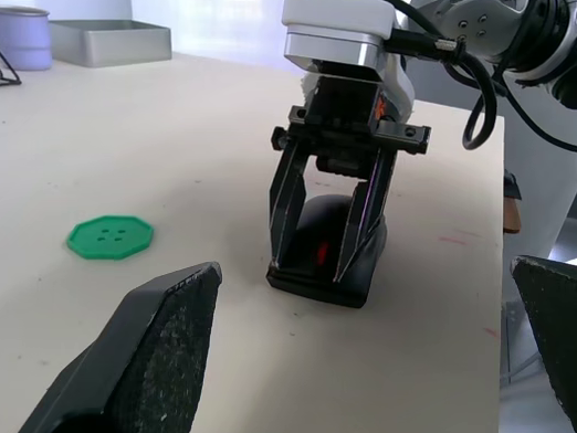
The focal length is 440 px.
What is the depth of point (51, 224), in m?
0.28
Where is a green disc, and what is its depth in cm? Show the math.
Position in the image: (106, 236)
Endpoints: (67, 237), (151, 237)
Size in the image = 151 - 67 = 84 px
Physical size ≈ 5.0 cm
Depth = focal length × physical size / size in the image = 440 × 5.0 / 84 = 26.2 cm
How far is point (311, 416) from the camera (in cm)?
17.6
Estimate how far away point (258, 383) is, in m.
0.19
